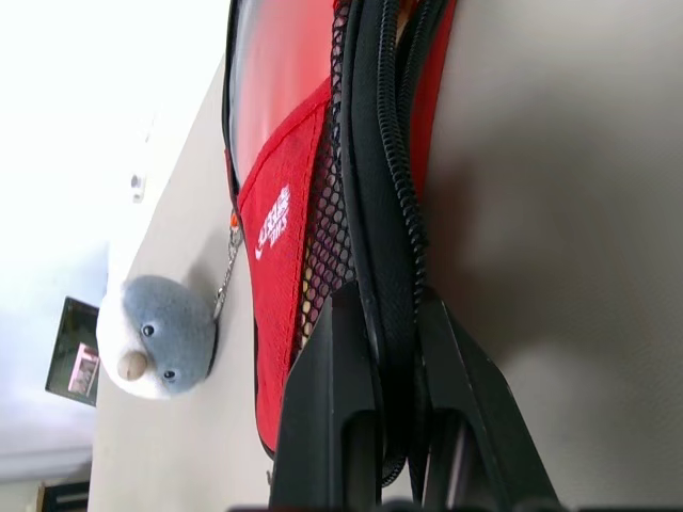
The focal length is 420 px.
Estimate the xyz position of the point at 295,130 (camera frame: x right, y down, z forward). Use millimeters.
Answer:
(-13, -40, 138)

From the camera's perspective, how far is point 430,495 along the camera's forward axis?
0.067 m

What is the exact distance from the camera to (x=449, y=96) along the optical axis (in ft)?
0.419

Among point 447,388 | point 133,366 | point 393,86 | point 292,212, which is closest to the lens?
point 447,388

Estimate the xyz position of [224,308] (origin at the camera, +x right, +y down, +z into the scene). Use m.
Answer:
(-0.079, 0.040, 0.303)

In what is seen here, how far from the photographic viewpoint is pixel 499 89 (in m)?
0.116

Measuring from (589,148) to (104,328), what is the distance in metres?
0.272

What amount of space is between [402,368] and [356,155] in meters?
0.040

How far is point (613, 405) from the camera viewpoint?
8.2 cm

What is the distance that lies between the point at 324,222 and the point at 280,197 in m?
0.033

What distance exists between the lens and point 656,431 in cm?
7.7

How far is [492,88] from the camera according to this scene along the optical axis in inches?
4.65

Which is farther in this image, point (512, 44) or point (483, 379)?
point (512, 44)

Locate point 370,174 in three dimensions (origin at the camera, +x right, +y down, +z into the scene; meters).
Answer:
(0.007, -0.015, 0.078)

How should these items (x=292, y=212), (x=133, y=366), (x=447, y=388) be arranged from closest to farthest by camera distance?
(x=447, y=388)
(x=292, y=212)
(x=133, y=366)

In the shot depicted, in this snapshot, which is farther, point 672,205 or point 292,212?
point 292,212

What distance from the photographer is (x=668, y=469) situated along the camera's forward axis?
75 mm

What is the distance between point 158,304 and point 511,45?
24.3 cm

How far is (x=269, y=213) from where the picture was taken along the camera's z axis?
0.145m

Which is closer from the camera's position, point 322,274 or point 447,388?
point 447,388

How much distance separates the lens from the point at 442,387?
0.062 m

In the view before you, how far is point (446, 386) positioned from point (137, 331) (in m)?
0.246

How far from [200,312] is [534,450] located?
264 millimetres
